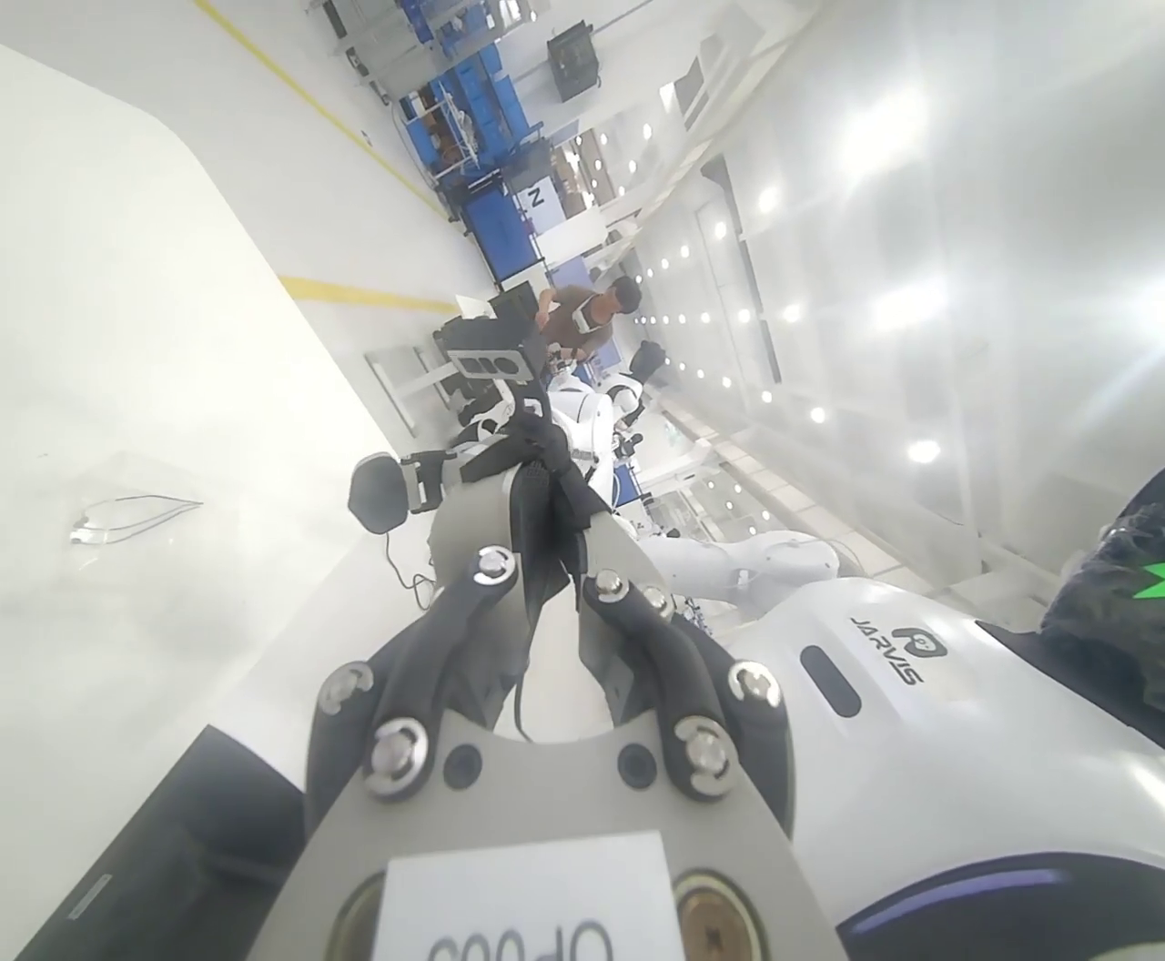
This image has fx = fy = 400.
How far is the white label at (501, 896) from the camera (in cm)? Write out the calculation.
True size ≈ 3.4 cm
Endpoints: (383, 896), (672, 896)
Size in the image = 672 − 383 = 289 px
Depth = focal length × true size ÷ size in the image = 400 × 3.4 ÷ 289 = 4.7 cm
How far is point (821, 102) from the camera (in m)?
4.24
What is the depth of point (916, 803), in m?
0.28
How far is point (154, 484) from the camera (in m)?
0.37
